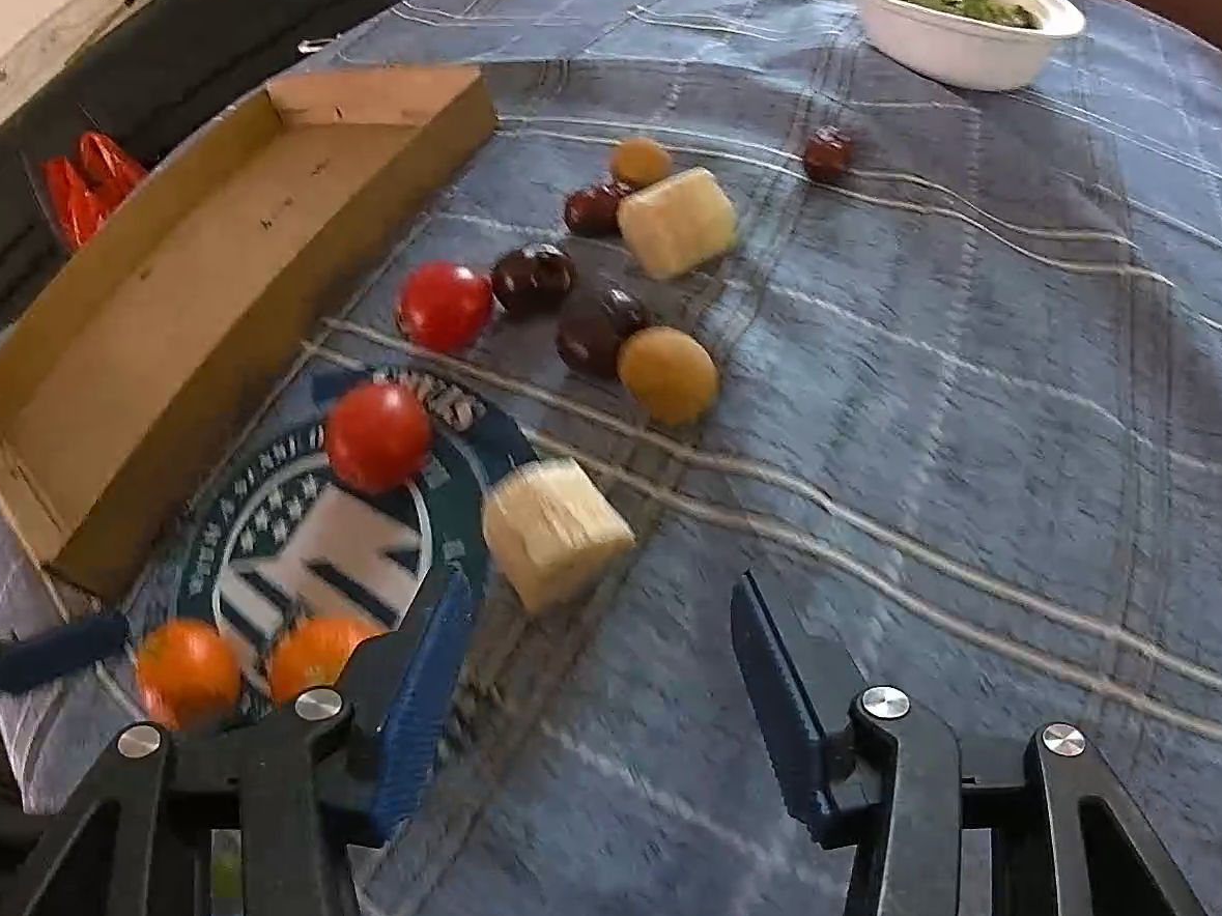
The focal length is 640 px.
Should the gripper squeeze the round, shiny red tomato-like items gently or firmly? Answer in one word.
Gently

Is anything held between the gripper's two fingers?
No, the fingers are open with nothing between them.

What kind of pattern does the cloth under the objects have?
It is blue with pale lines running across it in different directions.

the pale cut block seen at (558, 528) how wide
3.1 cm

